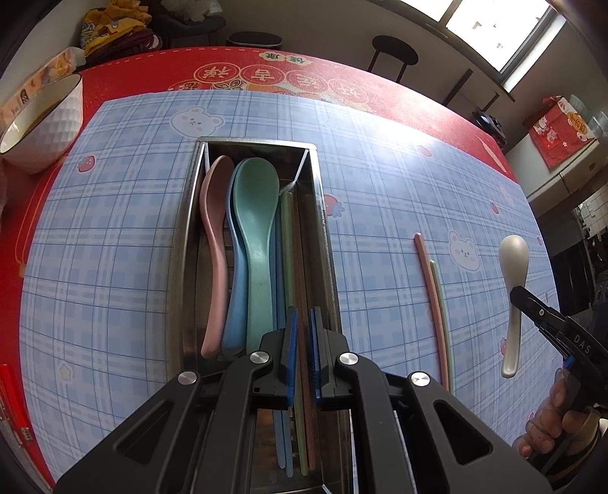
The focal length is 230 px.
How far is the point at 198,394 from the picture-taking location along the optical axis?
0.203 feet

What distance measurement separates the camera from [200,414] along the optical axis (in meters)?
0.06

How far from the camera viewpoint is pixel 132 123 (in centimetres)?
19.3

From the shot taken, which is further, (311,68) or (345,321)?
(311,68)

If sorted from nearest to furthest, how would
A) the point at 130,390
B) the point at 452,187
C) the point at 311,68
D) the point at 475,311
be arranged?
the point at 130,390
the point at 475,311
the point at 452,187
the point at 311,68

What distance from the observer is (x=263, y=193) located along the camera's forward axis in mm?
173

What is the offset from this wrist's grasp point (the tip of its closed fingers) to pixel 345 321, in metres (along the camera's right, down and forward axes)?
(0.034, 0.018, 0.043)

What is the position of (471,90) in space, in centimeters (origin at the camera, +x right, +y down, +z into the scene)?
(109.7, -105.0, 93.2)

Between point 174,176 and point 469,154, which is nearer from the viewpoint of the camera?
point 174,176

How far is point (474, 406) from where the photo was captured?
0.17 meters

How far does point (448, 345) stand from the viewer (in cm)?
18.2

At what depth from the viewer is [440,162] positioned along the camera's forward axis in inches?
12.13

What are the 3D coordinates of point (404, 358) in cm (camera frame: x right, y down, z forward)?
(8.8, 9.1, 17.3)

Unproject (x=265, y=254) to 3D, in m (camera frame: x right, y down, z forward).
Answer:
(-0.024, 0.001, 0.154)

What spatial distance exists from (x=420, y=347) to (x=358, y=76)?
0.48 m

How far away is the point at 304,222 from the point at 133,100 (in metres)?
0.30

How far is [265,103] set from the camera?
0.824 feet

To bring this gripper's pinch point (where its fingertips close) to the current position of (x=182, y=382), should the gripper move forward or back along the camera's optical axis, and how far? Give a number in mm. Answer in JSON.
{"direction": "back", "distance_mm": 68}

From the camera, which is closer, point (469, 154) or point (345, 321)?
point (345, 321)

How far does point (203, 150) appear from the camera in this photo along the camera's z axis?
15.2 cm

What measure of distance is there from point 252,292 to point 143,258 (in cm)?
9.3

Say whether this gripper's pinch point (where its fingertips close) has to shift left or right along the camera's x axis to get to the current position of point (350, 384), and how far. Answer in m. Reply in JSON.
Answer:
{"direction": "right", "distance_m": 0.017}

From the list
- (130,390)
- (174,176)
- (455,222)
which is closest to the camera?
(130,390)

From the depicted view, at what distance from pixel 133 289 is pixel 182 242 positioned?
0.217 feet

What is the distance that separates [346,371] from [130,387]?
0.15 meters

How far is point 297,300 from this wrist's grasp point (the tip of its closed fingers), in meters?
0.03

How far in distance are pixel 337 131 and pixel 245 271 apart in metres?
0.21
